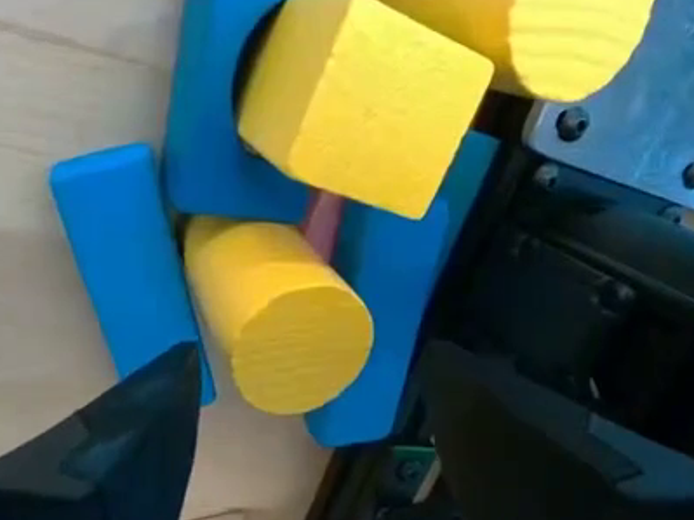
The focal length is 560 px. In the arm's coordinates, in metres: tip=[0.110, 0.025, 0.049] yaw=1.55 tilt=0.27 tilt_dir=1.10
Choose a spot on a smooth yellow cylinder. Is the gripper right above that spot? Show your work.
Smooth yellow cylinder: at (277, 315)
Where the gripper would land: (305, 337)
Gap right in the picture ≈ -0.006 m
Gap up in the picture ≈ 0.007 m
Picture right, in the arm's axes = (cos(yaw), sin(yaw)) = (cos(1.55), sin(1.55)) = (0.021, 1.000)
Picture up, in the arm's axes = (-sin(yaw), cos(yaw)) = (-1.000, 0.021)
Move = gap right · picture right + gap up · picture up = -0.006 · (0.021, 1.000) + 0.007 · (-1.000, 0.021) = (-0.007, -0.006) m
Target = tip + move = (0.110, 0.025) + (-0.007, -0.006) = (0.103, 0.019) m
Distance to move = √((-0.007)² + (-0.006)²) = 0.009 m
Lined up (within 0.02 m)? 0.009 < 0.02, so yes
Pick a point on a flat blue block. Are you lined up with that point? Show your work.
Flat blue block: at (120, 256)
Where the gripper would land: (305, 337)
Gap right in the picture ≈ -0.037 m
Gap up in the picture ≈ 0.003 m
Picture right, in the arm's axes = (cos(yaw), sin(yaw)) = (cos(1.55), sin(1.55)) = (0.021, 1.000)
Picture up, in the arm's axes = (-sin(yaw), cos(yaw)) = (-1.000, 0.021)
Move = gap right · picture right + gap up · picture up = -0.037 · (0.021, 1.000) + 0.003 · (-1.000, 0.021) = (-0.004, -0.037) m
Target = tip + move = (0.110, 0.025) + (-0.004, -0.037) = (0.106, -0.012) m
Distance to move = √((-0.004)² + (-0.037)²) = 0.037 m
Lined up (within 0.02 m)? 0.037 ≥ 0.02, so no
